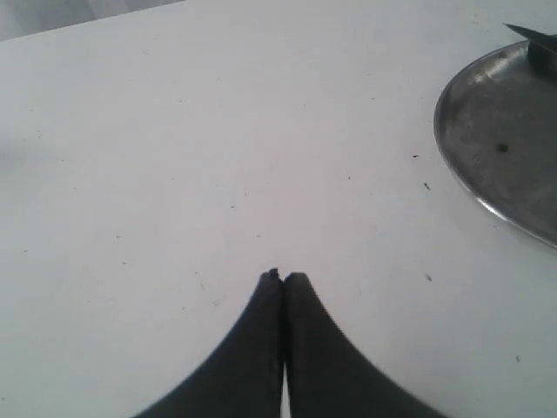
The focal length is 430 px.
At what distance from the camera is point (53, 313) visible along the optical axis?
10.80 inches

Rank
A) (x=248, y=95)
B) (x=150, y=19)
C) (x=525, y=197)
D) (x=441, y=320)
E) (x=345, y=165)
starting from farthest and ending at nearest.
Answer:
(x=150, y=19), (x=248, y=95), (x=345, y=165), (x=525, y=197), (x=441, y=320)

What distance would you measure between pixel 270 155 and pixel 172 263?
121 millimetres

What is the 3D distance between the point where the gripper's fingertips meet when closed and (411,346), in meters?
0.13

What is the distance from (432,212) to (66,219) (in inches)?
10.71

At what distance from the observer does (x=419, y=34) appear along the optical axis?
46.2cm

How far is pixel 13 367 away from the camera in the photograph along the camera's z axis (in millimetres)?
251

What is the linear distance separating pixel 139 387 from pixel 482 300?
0.19m

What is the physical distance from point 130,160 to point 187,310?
0.564 ft

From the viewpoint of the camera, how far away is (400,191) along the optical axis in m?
0.30

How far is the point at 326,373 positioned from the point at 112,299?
23.6 cm

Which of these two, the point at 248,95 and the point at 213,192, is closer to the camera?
the point at 213,192

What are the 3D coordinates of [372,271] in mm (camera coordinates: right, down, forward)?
(58, 49, 258)

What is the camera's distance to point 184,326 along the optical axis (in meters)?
0.25

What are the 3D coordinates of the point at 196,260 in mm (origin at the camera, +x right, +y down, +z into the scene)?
(-54, 48, 286)

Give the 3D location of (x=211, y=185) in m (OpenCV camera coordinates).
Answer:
(-0.052, -0.003, 0.338)

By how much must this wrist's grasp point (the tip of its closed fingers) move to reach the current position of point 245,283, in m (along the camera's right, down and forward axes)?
(-0.021, 0.027, 0.147)

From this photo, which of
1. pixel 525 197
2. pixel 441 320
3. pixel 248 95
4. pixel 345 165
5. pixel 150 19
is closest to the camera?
pixel 441 320

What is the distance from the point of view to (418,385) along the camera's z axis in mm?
209

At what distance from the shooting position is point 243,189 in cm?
33.0

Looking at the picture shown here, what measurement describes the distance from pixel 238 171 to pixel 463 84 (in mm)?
206

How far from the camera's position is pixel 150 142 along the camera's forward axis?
0.40 metres

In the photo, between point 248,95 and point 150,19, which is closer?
point 248,95

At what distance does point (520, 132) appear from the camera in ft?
1.04

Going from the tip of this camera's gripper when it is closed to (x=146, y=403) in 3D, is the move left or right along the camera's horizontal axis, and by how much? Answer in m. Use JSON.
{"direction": "left", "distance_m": 0.069}

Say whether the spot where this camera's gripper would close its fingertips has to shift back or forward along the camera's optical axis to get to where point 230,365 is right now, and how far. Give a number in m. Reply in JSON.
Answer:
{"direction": "back", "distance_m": 0.046}

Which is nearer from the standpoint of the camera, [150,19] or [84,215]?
[84,215]
